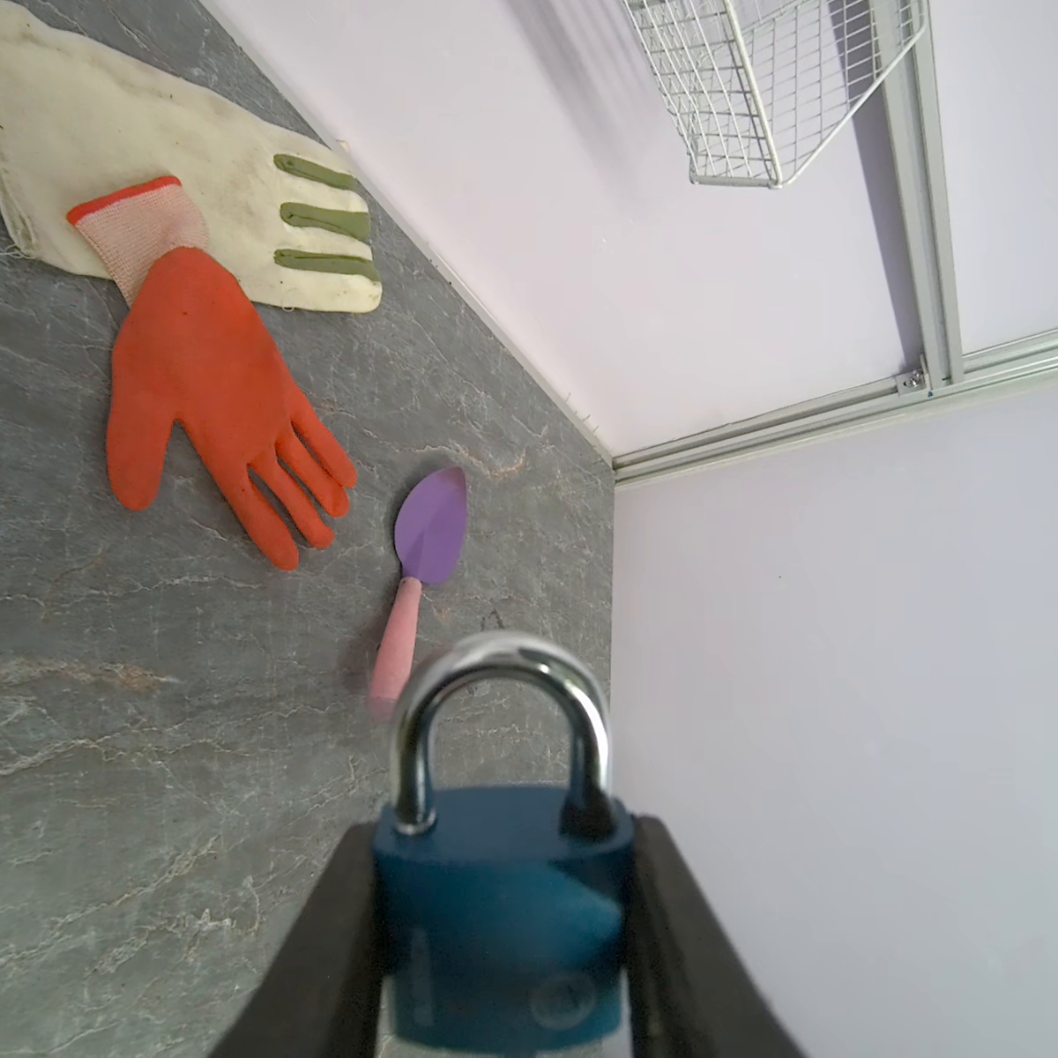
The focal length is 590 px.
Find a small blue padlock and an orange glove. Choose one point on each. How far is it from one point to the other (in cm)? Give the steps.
Small blue padlock: pixel (506, 872), depth: about 7.8 cm
Orange glove: pixel (200, 372), depth: about 33.5 cm
Gap in the image plane: about 20.5 cm
Depth gap = 33.5 - 7.8 = 25.7 cm
Distance = sqrt(gap in the image plane^2 + depth gap^2) = sqrt(20.5^2 + 25.7^2) = 32.9 cm
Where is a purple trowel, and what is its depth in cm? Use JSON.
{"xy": [429, 534], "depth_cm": 48.9}
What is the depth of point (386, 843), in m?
0.083
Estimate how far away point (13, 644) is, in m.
0.263
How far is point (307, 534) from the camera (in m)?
0.383
